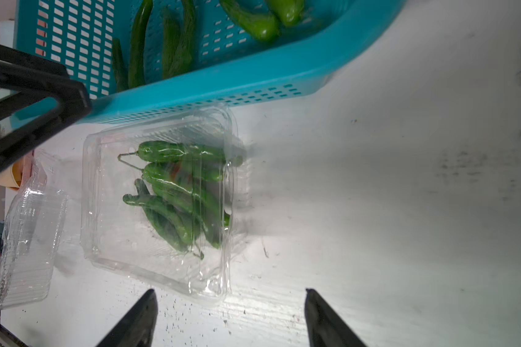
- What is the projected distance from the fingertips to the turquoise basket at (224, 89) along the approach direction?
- around 57 mm
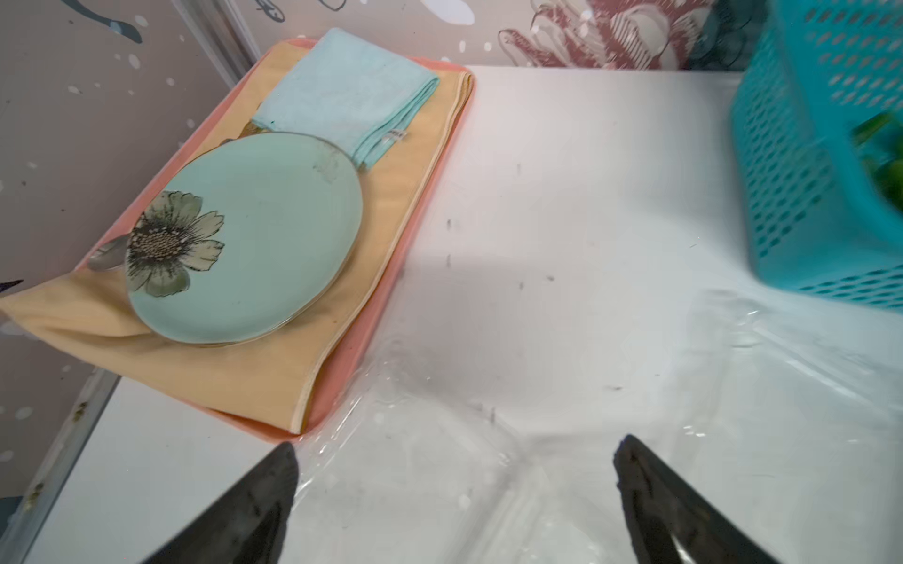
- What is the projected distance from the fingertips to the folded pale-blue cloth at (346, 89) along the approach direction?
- around 321 mm
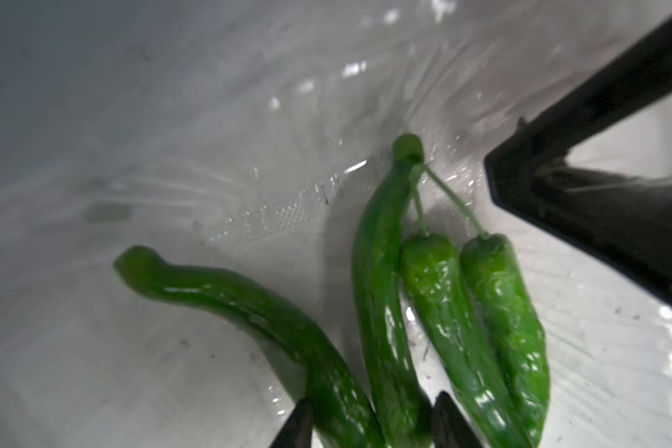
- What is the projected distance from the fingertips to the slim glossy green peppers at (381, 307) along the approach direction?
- around 8 mm
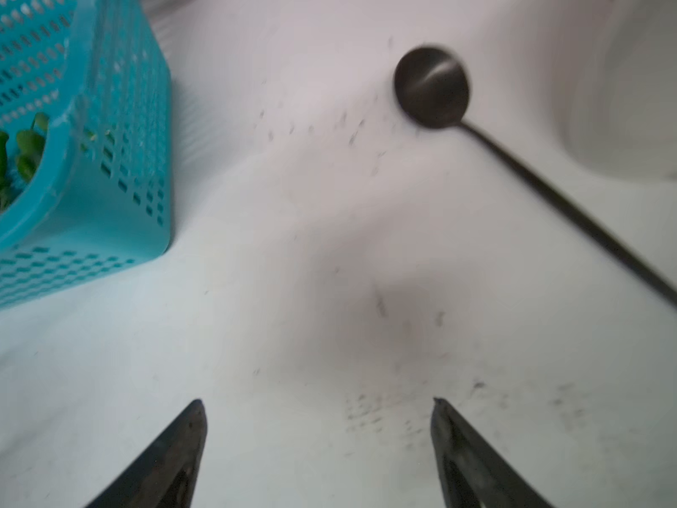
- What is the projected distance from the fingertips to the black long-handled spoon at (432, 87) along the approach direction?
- around 155 mm
